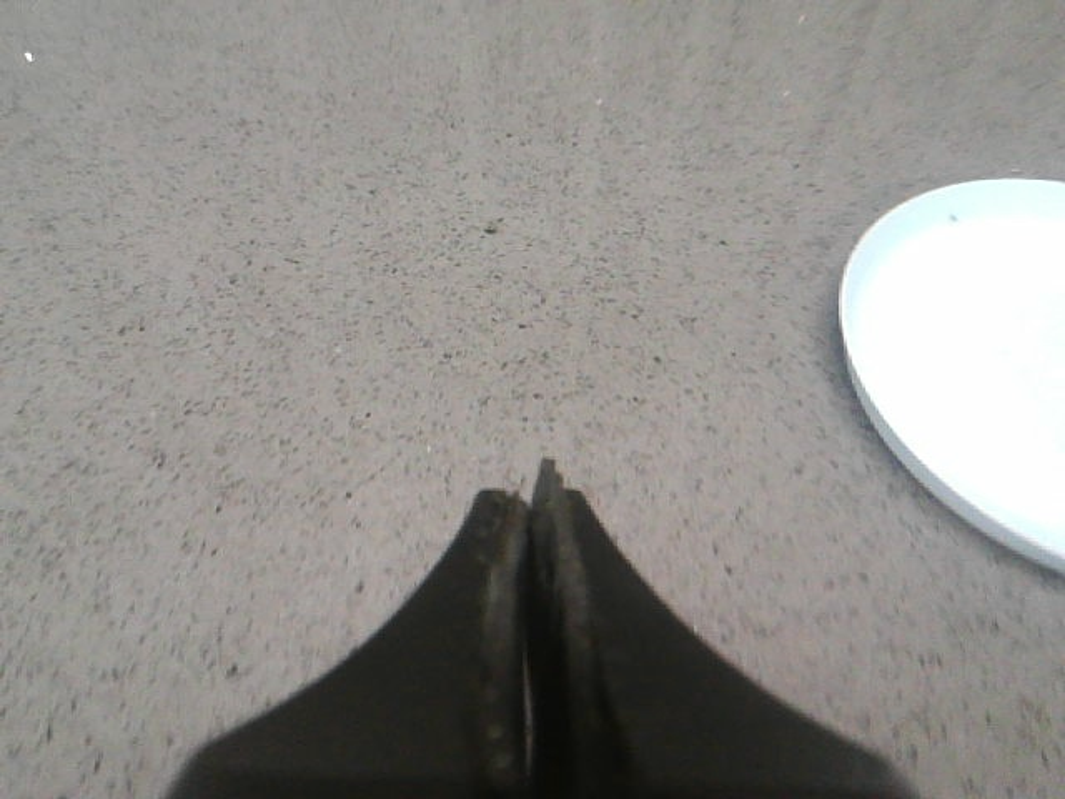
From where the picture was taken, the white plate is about 31.6 centimetres away.
